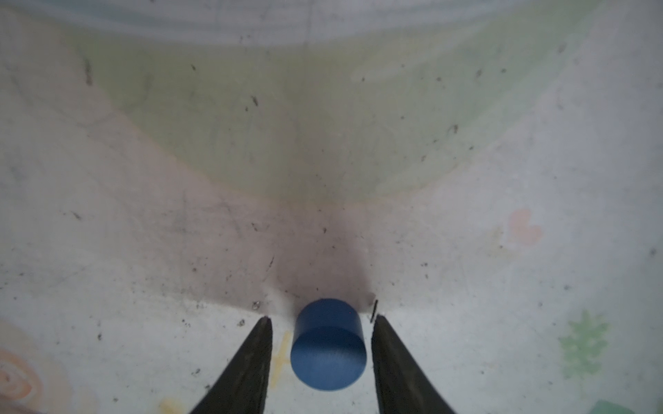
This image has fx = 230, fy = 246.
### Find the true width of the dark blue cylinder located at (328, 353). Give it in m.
Around 0.029 m.

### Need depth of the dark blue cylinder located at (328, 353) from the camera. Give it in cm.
Around 9.0 cm.

